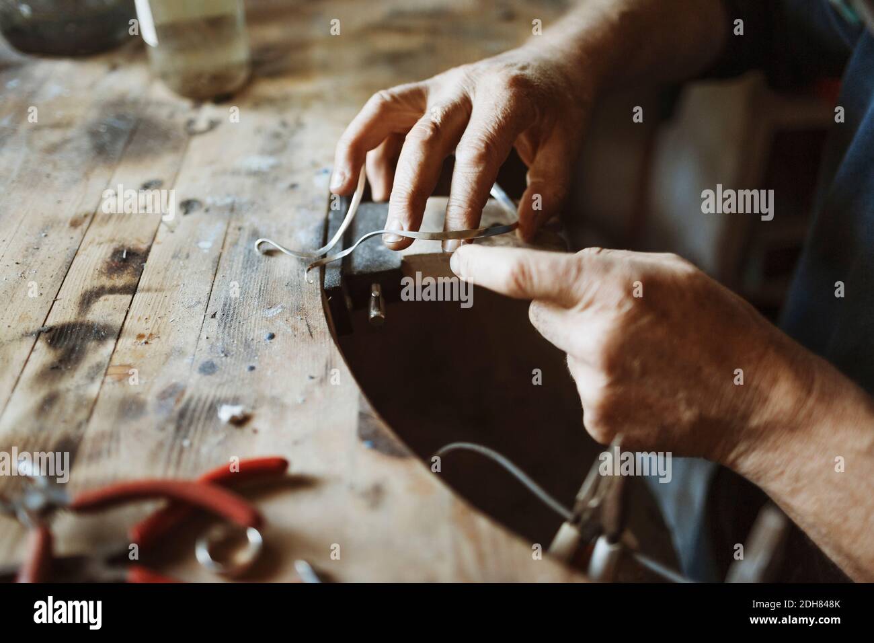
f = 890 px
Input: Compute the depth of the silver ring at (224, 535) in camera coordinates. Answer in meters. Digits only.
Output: 0.298
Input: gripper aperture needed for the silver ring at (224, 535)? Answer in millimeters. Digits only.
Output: 22
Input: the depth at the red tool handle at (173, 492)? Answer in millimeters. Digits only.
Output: 299
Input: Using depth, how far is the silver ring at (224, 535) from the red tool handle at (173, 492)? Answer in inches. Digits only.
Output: 0.9
